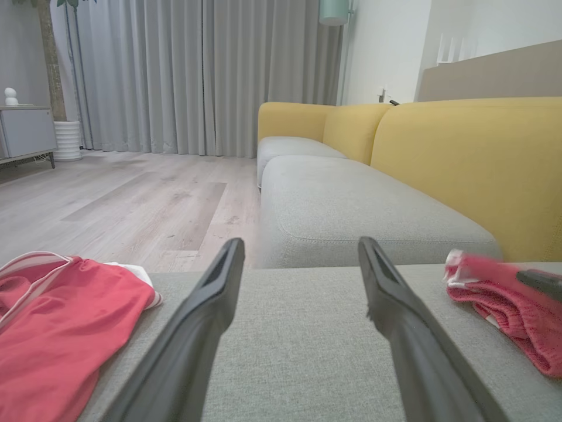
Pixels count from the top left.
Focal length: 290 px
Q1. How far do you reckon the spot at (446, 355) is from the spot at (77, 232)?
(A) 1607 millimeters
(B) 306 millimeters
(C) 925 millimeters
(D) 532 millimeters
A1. A

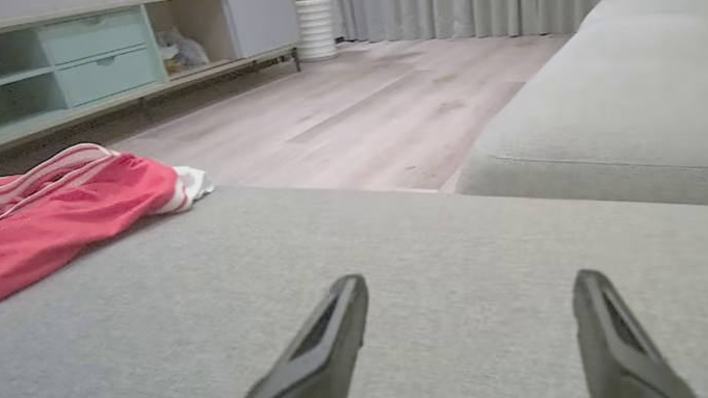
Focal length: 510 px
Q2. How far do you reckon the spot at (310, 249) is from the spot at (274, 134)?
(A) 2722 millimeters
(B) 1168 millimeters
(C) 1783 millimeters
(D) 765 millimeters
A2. C

